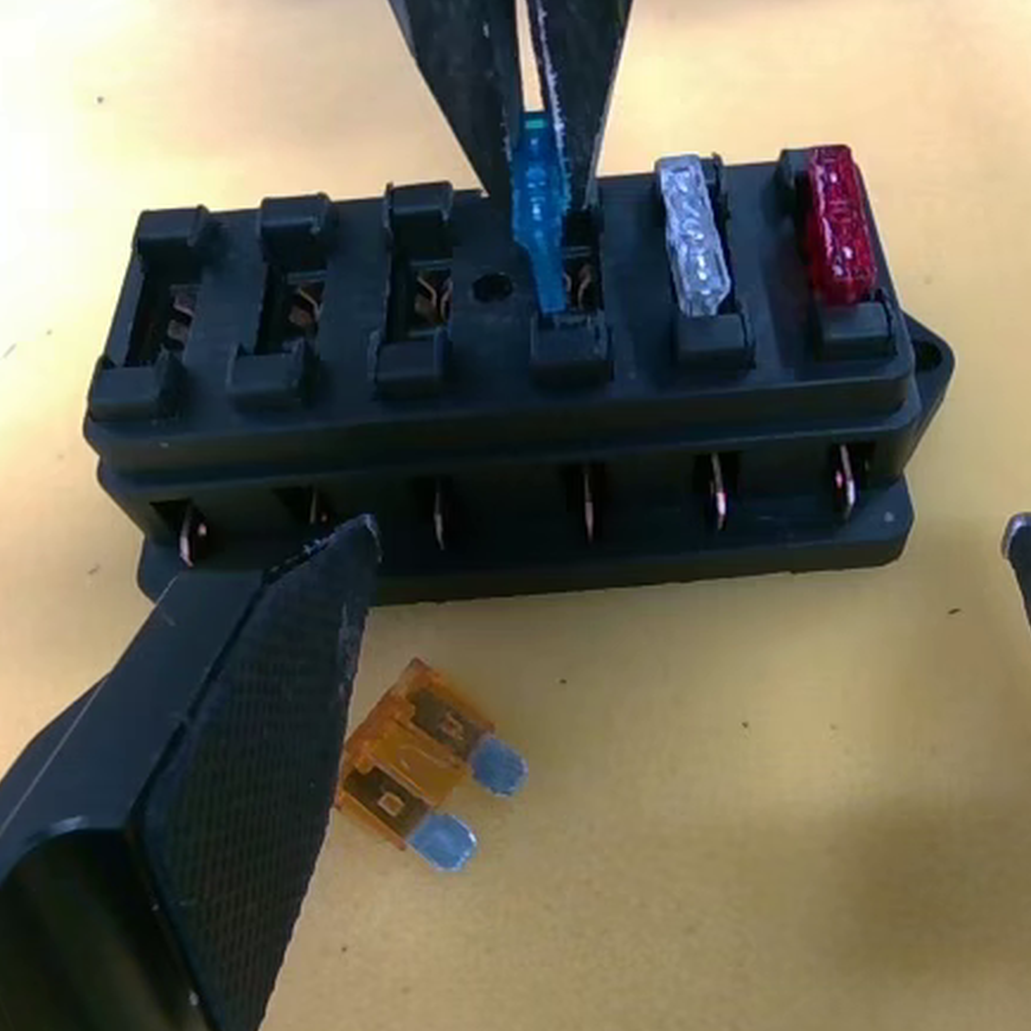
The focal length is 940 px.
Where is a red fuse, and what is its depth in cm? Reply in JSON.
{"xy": [837, 247], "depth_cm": 10.0}
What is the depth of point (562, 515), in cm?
11.2
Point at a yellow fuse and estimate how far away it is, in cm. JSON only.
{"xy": [423, 740], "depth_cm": 10.6}
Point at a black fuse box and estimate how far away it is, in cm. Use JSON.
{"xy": [323, 361], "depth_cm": 10.6}
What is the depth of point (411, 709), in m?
0.108
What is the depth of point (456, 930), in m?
0.097
